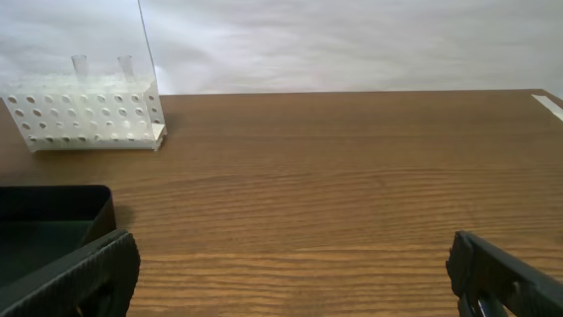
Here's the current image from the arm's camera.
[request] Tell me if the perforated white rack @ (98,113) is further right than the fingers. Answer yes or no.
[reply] no
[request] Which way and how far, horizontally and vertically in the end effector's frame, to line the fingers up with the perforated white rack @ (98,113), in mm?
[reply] 271 to the left, 88 down
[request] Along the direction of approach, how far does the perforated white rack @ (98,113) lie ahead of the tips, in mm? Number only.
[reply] 332
